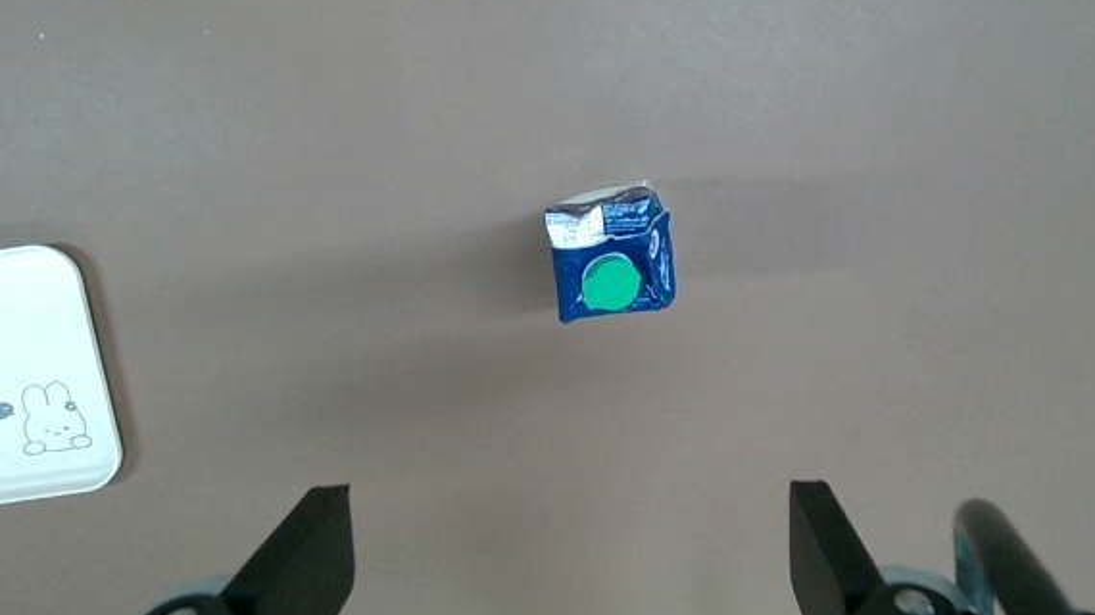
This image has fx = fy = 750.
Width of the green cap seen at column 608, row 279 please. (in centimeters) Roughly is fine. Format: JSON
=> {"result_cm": 3}
